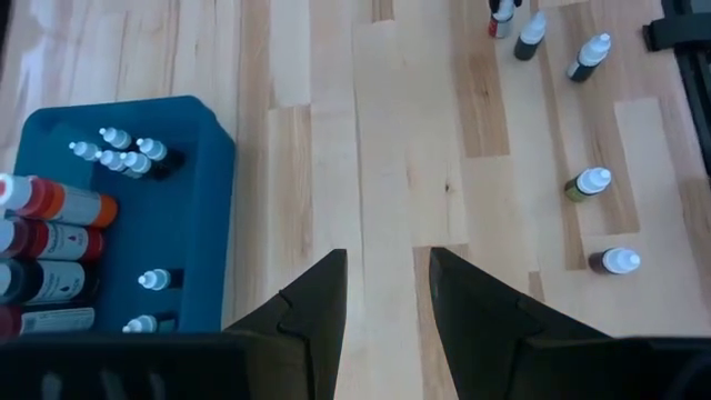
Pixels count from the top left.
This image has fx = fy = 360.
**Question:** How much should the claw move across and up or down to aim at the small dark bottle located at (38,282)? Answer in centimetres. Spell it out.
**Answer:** Left twenty-seven centimetres, then down eleven centimetres.

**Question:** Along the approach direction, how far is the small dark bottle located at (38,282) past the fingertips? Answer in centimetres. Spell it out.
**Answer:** Fifteen centimetres.

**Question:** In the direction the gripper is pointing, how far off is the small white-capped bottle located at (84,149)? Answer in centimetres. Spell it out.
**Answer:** Twenty-four centimetres.

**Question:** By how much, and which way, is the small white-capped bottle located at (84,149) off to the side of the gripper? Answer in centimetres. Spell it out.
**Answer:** Left twenty-seven centimetres.

